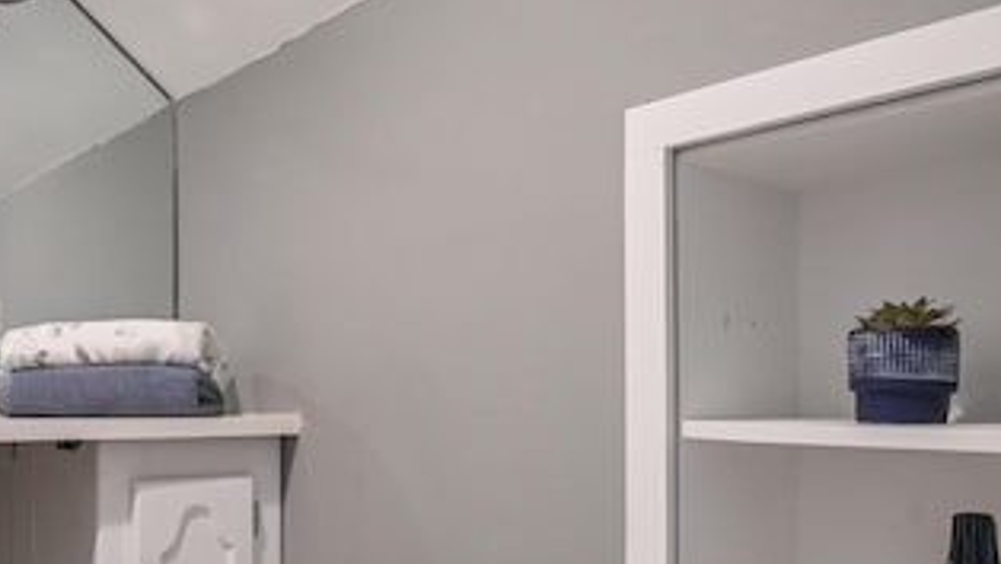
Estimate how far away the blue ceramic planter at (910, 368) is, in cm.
99.6
